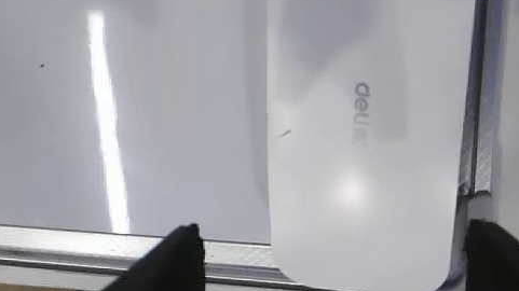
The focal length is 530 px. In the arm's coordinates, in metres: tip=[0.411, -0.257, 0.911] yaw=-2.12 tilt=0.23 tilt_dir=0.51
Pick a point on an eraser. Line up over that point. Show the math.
Eraser: pixel (368, 101)
Spot straight below the gripper: (360, 176)
Offset right in the picture ≈ 0.002 m
Offset up in the picture ≈ 0.025 m
Picture right, in the arm's axes = (cos(yaw), sin(yaw)) = (cos(-2.12), sin(-2.12)) = (-0.522, -0.853)
Picture up, in the arm's axes = (-sin(yaw), cos(yaw)) = (0.853, -0.522)
Move = offset right × picture right + offset up × picture up = 0.002 × (-0.522, -0.853) + 0.025 × (0.853, -0.522) = (0.020, -0.015) m
Target = tip + move = (0.411, -0.257) + (0.020, -0.015) = (0.431, -0.272) m
Distance to move = √(0.020² + (-0.015)²) = 0.025 m
Lined up to begin with (within 0.02 m)? 0.025 ≥ 0.02, so no
